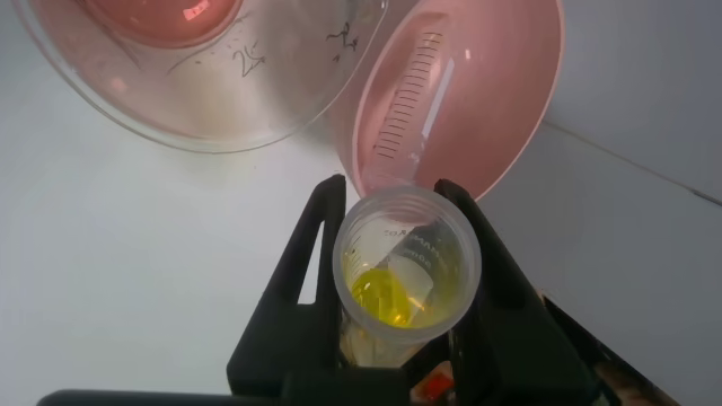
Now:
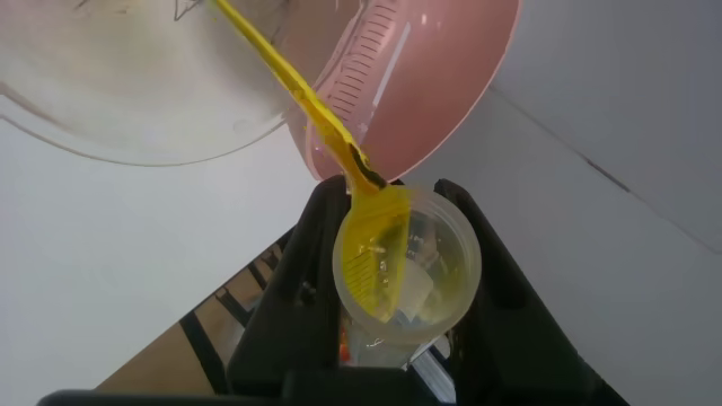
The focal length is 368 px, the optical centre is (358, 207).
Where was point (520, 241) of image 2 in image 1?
[620, 288]
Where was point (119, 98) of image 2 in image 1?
[198, 145]
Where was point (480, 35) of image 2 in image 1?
[524, 59]
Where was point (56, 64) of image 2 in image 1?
[152, 118]
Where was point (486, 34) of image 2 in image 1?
[531, 57]
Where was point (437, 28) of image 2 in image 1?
[480, 61]
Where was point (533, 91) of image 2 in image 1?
[602, 117]
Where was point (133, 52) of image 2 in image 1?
[209, 105]
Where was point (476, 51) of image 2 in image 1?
[524, 75]
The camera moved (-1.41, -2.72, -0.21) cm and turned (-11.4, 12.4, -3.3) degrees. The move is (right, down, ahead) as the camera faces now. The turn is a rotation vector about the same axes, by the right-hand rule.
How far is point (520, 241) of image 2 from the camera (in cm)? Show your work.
In image 1: (620, 288)
Lens distortion: small
With the camera's turn undone = (620, 288) rotated by (11.4, -12.4, 3.3) degrees = (508, 219)
Disparity in y = 219 - 241 = -22 px
Pixels from centre = 219 - 207 = 12 px
Depth = (focal length × move down - pixels from centre × move ahead) / disparity = (368 × (-2.72) - 12 × (-0.21)) / (-22) = (-1000.96 - (-2.52)) / (-22) = -998.44 / (-22) = 45.4 cm
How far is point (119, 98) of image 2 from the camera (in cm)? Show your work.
In image 1: (198, 145)
Lens distortion: small
With the camera's turn undone = (198, 145) rotated by (11.4, -12.4, 3.3) degrees = (84, 37)
Disparity in y = 37 - 98 = -61 px
Pixels from centre = 37 - 207 = -170 px
Depth = (focal length × move down - pixels from centre × move ahead) / disparity = (368 × (-2.72) - (-170) × (-0.21)) / (-61) = (-1000.96 - 35.7) / (-61) = -1036.66 / (-61) = 17.0 cm
